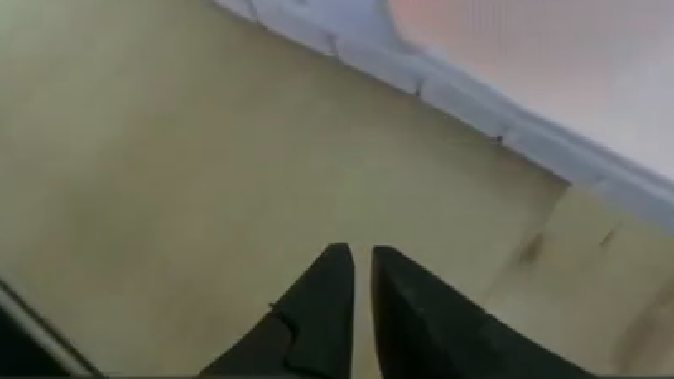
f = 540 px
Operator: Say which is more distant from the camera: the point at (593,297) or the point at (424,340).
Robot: point at (593,297)
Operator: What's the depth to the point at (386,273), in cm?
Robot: 9.0
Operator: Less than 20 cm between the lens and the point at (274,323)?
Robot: yep
